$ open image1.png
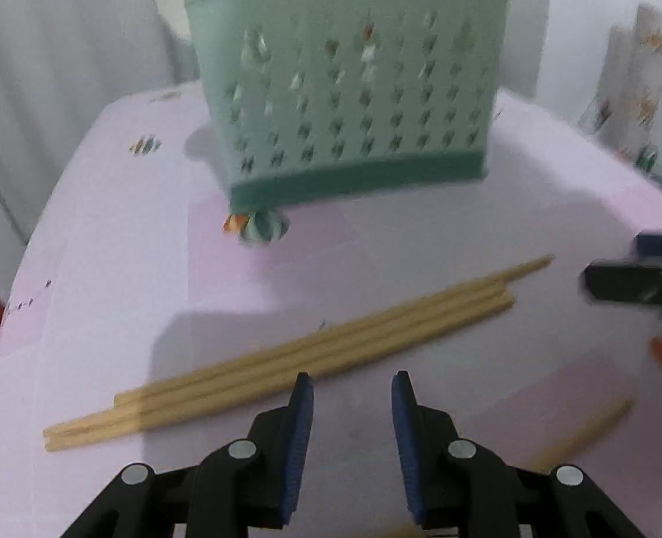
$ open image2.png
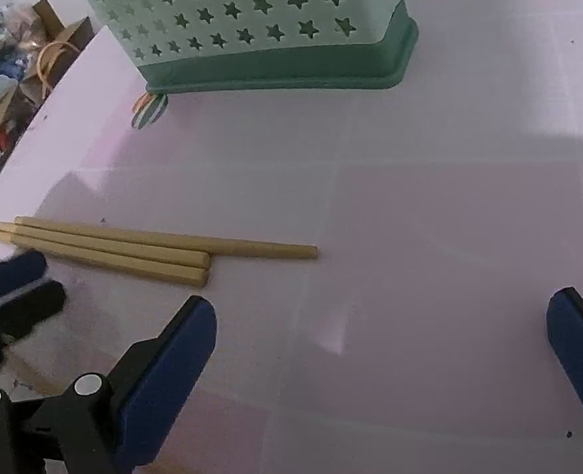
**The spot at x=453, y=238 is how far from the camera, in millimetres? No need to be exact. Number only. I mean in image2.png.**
133

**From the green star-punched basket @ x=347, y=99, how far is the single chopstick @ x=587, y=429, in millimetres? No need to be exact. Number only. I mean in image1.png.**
203

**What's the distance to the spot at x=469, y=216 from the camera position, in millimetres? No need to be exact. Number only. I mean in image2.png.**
135

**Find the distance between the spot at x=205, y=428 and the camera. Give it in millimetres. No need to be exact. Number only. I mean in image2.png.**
135

